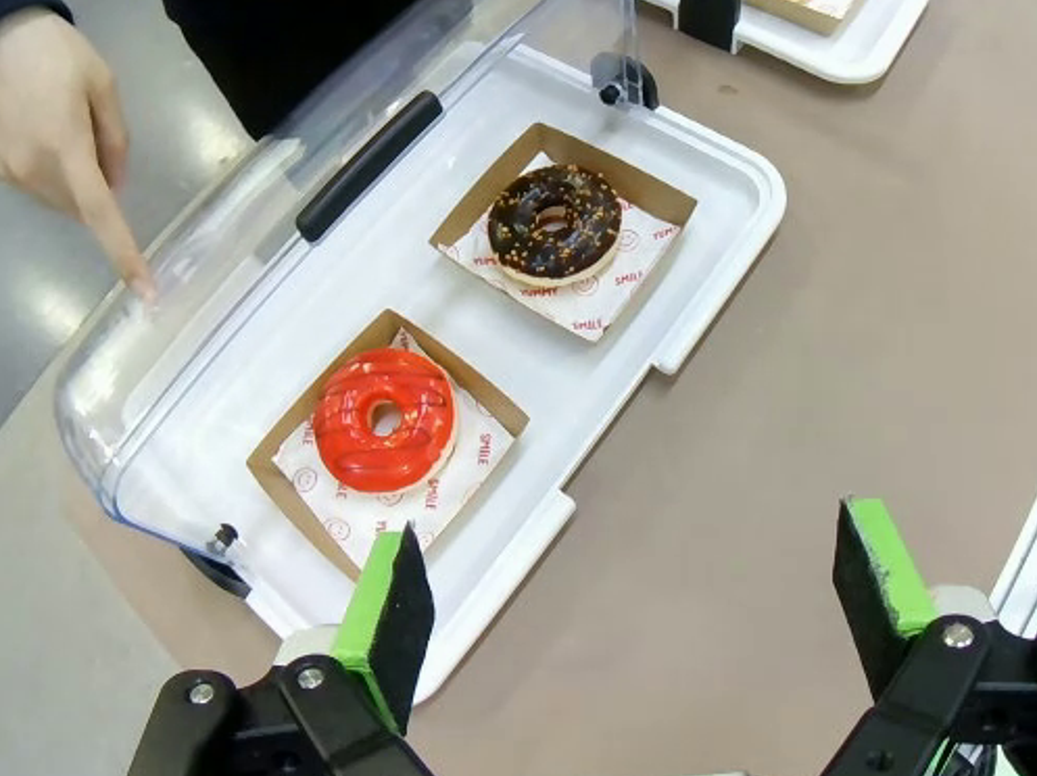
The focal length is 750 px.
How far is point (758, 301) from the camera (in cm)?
51.7
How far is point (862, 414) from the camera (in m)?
0.477
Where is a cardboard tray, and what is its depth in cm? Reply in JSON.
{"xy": [389, 322], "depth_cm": 48.7}
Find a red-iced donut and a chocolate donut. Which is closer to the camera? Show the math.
Red-iced donut: pixel (370, 462), depth ≈ 43.6 cm
Chocolate donut: pixel (541, 253), depth ≈ 50.5 cm
Depths: 43.6 < 50.5
Closer to the camera: red-iced donut
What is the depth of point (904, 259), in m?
0.527
